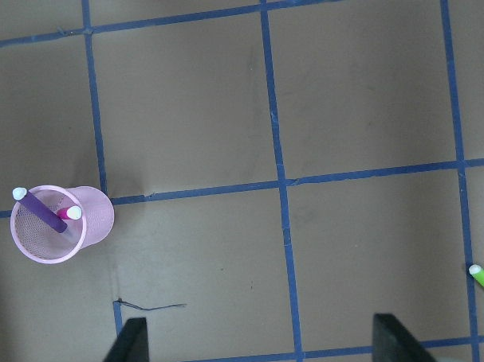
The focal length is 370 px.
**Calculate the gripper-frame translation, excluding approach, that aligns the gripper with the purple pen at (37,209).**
Left 230 mm; up 8 mm.

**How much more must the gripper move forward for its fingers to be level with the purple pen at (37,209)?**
259 mm.

